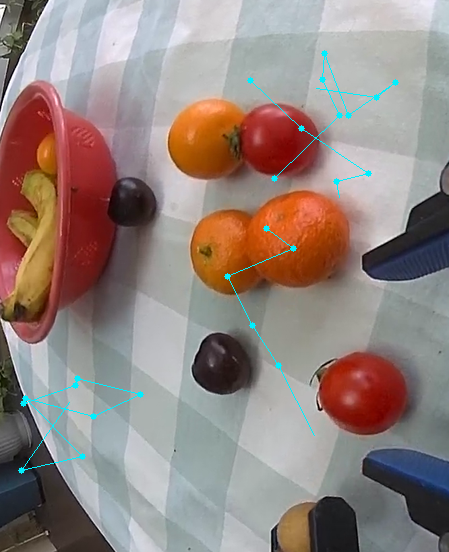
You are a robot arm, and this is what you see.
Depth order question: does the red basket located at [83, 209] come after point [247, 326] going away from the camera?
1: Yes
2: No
1
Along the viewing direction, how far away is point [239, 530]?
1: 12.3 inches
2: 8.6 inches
2
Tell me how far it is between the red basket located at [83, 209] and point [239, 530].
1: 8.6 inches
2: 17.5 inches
1
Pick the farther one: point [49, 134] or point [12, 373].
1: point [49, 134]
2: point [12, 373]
2
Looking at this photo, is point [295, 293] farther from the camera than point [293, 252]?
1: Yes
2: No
1
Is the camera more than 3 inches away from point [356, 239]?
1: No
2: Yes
2
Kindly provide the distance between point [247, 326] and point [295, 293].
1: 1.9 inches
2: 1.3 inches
2
